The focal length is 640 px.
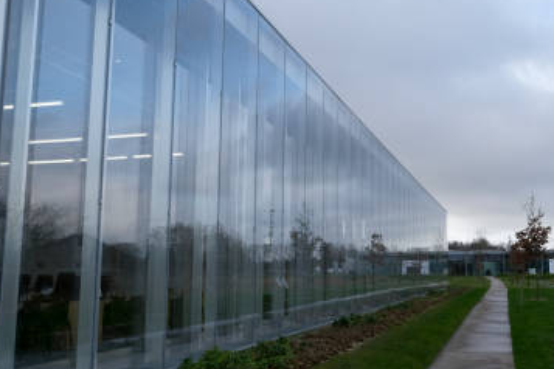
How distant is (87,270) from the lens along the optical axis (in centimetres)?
826

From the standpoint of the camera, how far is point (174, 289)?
10.3 meters

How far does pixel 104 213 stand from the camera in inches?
341

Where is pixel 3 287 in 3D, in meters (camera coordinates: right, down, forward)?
(-2.78, 1.06, 6.99)

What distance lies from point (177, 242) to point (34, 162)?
126 inches

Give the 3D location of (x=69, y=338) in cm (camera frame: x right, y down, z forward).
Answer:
(-242, 182, 793)

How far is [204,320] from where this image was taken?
1122cm

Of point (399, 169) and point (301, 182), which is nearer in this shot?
point (301, 182)

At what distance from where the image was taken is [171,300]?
10.2 meters

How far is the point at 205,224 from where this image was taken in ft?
37.3

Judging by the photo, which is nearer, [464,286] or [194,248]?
[194,248]

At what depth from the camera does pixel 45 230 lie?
7.65m

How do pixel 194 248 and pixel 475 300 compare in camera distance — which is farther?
pixel 475 300

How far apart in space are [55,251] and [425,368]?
7494 millimetres

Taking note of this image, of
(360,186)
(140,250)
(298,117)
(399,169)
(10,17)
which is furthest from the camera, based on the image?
(399,169)

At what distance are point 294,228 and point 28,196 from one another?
947cm

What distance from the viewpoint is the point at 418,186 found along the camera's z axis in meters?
40.4

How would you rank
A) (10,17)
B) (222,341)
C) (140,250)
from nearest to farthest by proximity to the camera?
1. (10,17)
2. (140,250)
3. (222,341)

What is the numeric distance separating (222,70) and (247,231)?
3309mm

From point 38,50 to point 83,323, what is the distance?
128 inches

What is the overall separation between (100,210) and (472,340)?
11598 millimetres

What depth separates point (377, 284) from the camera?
26.0 meters

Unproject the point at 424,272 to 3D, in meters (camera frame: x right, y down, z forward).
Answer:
(9.46, 5.63, 40.52)
